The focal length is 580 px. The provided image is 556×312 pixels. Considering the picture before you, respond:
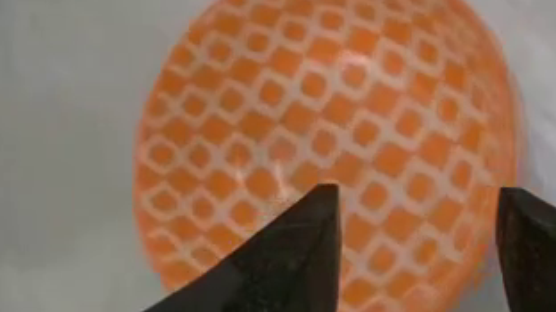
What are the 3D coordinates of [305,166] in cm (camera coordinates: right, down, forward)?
(1.0, 0.3, 20.3)

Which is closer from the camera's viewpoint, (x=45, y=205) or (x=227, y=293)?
(x=227, y=293)

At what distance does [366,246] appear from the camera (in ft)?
0.619

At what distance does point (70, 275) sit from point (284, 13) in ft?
0.490

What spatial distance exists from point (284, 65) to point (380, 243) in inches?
2.77

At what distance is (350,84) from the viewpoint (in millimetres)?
199

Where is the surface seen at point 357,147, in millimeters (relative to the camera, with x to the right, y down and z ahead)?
(28, -3, 197)

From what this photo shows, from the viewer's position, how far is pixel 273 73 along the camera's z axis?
206mm

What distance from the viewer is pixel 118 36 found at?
0.280 m

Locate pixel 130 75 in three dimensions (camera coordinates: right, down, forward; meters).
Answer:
(-0.065, -0.037, 0.271)

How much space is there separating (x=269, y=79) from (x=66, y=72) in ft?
0.426

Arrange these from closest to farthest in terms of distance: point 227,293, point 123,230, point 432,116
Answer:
point 227,293, point 432,116, point 123,230

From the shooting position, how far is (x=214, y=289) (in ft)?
0.228

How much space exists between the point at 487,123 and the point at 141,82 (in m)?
0.157

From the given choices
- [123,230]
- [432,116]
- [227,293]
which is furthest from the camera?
[123,230]

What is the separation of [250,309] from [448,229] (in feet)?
0.413

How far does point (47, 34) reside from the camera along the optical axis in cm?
30.3

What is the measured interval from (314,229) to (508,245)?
0.033 m

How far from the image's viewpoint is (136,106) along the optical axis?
266 mm

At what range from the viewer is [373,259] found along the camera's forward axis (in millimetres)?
186

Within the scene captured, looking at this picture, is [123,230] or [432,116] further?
[123,230]

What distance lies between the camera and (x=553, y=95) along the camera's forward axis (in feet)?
0.596
